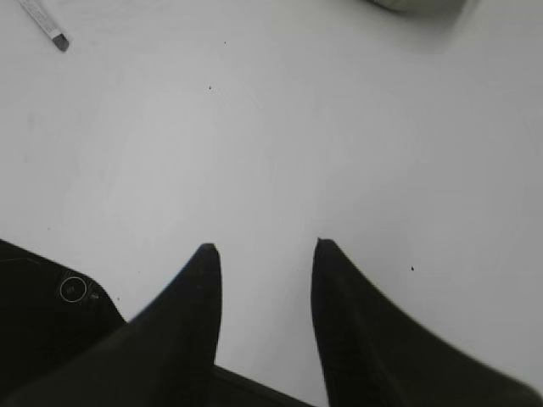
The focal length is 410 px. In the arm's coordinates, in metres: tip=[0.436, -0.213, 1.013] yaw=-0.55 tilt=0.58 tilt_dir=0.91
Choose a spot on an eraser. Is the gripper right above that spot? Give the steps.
Eraser: at (47, 26)
Where the gripper would land: (244, 258)
Gap right in the picture ≈ -0.163 m
Gap up in the picture ≈ 0.192 m
Picture right, in the arm's axes = (cos(yaw), sin(yaw)) = (cos(-0.55), sin(-0.55)) = (0.853, -0.523)
Picture up, in the arm's axes = (-sin(yaw), cos(yaw)) = (0.523, 0.853)
Move = gap right × picture right + gap up × picture up = -0.163 × (0.853, -0.523) + 0.192 × (0.523, 0.853) = (-0.039, 0.249) m
Target = tip + move = (0.436, -0.213) + (-0.039, 0.249) = (0.397, 0.036) m
Distance to move = √((-0.039)² + 0.249²) = 0.252 m
Lined up (within 0.02 m)? 0.252 ≥ 0.02, so no
